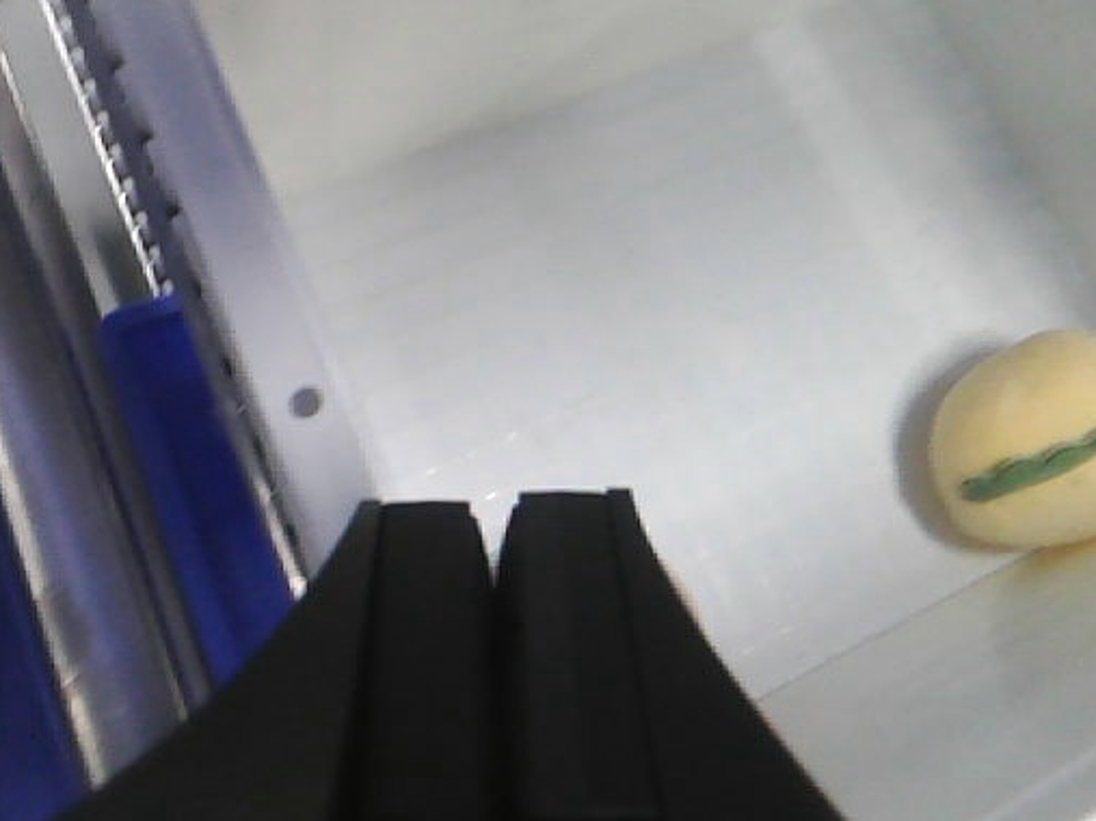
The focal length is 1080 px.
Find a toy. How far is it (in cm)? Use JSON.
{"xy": [1051, 439], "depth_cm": 38.6}
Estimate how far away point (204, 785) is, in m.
0.069
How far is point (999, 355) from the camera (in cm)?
41.9
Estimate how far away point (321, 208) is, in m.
0.445
